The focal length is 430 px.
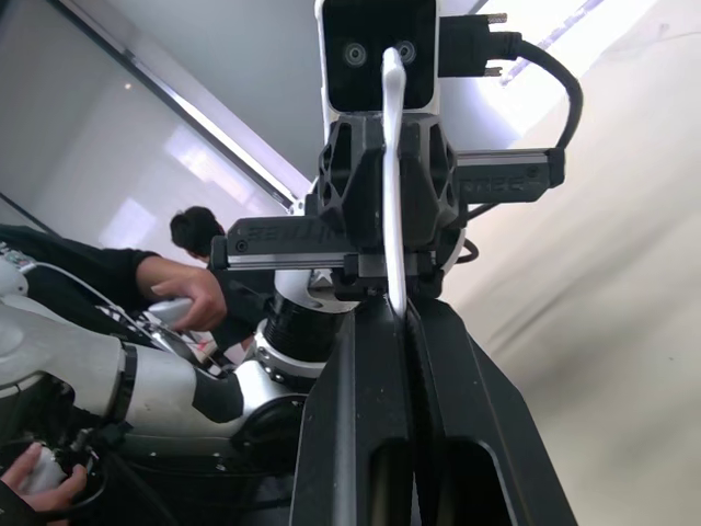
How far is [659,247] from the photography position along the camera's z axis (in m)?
0.268

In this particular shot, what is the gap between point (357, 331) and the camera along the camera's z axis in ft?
0.241

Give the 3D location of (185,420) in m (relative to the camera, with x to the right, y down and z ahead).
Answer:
(-0.109, 0.106, 0.288)

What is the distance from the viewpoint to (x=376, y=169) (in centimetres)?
9.2

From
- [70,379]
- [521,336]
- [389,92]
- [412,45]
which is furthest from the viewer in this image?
[521,336]

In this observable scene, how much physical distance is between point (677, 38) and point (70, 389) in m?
0.635

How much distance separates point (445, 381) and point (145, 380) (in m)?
0.267

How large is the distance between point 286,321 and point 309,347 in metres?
0.026

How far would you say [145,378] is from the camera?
28.0 cm

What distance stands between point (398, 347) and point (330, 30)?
120 millimetres

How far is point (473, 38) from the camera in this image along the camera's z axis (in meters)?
0.149

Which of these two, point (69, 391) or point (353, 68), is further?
point (69, 391)

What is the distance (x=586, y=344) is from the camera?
261mm

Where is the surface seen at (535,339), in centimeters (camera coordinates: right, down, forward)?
(13.0, 5.4, 30.0)

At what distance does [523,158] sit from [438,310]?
0.102m

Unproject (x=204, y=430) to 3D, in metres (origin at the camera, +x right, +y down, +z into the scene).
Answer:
(-0.099, 0.115, 0.294)

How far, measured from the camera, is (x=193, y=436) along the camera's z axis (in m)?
0.291

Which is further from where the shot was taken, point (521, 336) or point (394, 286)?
point (521, 336)

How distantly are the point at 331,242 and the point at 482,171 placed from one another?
63 millimetres

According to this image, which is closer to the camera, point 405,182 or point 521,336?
point 405,182

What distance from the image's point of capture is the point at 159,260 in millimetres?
937

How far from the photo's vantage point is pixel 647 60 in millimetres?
474

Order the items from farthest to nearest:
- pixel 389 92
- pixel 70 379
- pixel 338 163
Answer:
pixel 70 379, pixel 338 163, pixel 389 92
